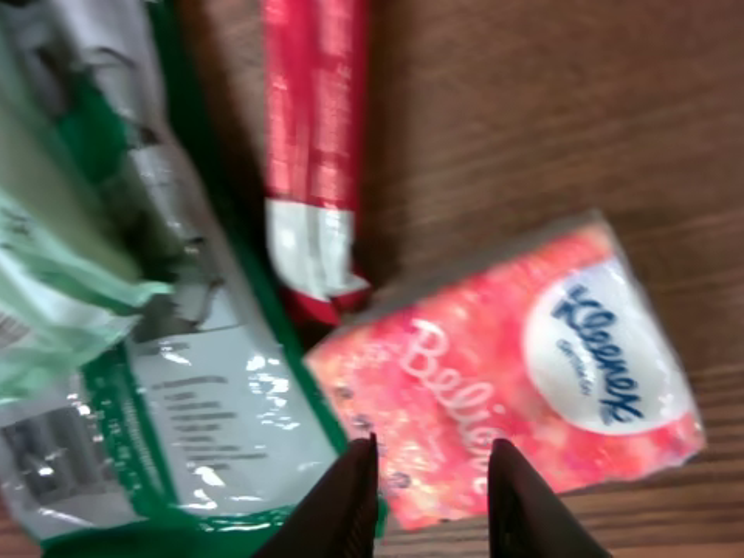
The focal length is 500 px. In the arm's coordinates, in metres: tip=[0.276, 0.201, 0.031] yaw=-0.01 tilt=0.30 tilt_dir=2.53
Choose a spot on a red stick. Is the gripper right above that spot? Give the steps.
Red stick: at (315, 141)
Spot straight below the gripper: (450, 418)
Gap right in the image ≈ -0.035 m
Gap up in the image ≈ 0.058 m
Image right, in the arm's axes = (cos(yaw), sin(yaw)) = (cos(-0.01), sin(-0.01)) = (1.000, -0.010)
Image up, in the arm's axes = (-sin(yaw), cos(yaw)) = (0.010, 1.000)
Move = gap right · image right + gap up · image up = -0.035 · (1.000, -0.010) + 0.058 · (0.010, 1.000) = (-0.034, 0.058) m
Goal = tip + move = (0.276, 0.201) + (-0.034, 0.058) = (0.242, 0.259) m
Distance to move = √((-0.034)² + 0.058²) = 0.067 m
Lined up (within 0.02 m)? 0.067 ≥ 0.02, so no
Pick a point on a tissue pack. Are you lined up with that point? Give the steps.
Tissue pack: at (530, 389)
Spot straight below the gripper: (450, 418)
Gap right in the image ≈ 0.017 m
Gap up in the image ≈ 0.009 m
Image right, in the arm's axes = (cos(yaw), sin(yaw)) = (cos(-0.01), sin(-0.01)) = (1.000, -0.010)
Image up, in the arm's axes = (-sin(yaw), cos(yaw)) = (0.010, 1.000)
Move = gap right · image right + gap up · image up = 0.017 · (1.000, -0.010) + 0.009 · (0.010, 1.000) = (0.017, 0.009) m
Goal = tip + move = (0.276, 0.201) + (0.017, 0.009) = (0.293, 0.210) m
Distance to move = √(0.017² + 0.009²) = 0.019 m
Lined up (within 0.02 m)? 0.019 < 0.02, so yes
